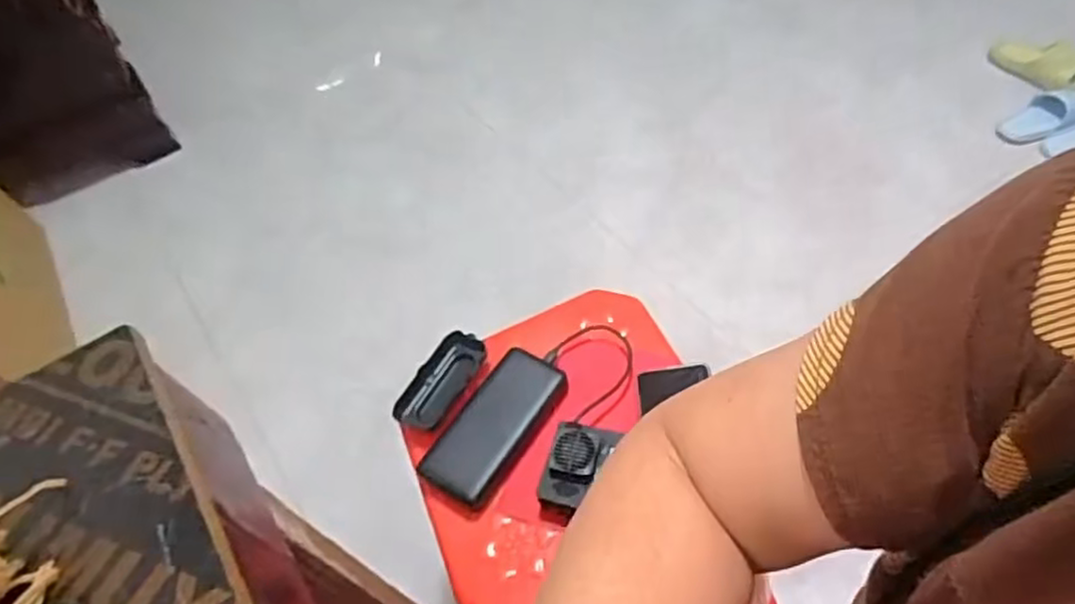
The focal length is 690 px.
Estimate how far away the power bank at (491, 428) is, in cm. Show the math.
Opposite edges: (547, 361), (443, 493)
Actual span ≈ 16.7 cm
Span in the image = √((547 − 443)² + (493 − 361)²) = 168 px
Depth = focal length × actual span ÷ span in the image = 690 × 16.7 ÷ 168 = 68.6 cm
